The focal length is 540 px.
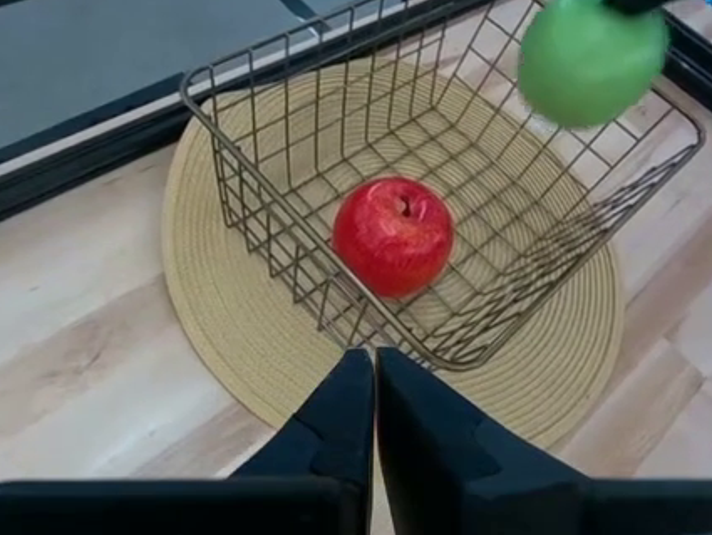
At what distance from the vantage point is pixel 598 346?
424 mm

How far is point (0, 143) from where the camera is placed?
138.2 centimetres

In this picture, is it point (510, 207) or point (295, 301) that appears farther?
point (510, 207)

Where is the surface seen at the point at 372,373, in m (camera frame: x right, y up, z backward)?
(0.003, -0.018, -0.093)

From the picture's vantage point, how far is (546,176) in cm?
50.7

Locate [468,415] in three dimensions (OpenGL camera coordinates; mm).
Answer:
(15, -21, -76)

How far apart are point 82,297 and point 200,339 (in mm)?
82

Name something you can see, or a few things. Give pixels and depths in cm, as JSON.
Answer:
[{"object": "green apple", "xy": [592, 56], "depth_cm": 30.1}]

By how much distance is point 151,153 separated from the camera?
417 mm

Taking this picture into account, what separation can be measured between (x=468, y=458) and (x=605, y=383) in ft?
1.279

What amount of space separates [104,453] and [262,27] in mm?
1811

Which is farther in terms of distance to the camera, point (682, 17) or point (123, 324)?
point (682, 17)

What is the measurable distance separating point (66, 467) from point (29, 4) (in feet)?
6.157

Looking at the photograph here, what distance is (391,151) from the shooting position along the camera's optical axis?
47.7cm

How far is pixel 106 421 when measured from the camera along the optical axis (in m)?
0.312

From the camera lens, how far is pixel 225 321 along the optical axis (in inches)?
14.23

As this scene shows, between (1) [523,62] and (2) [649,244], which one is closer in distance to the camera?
(1) [523,62]

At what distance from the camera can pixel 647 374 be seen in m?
0.422
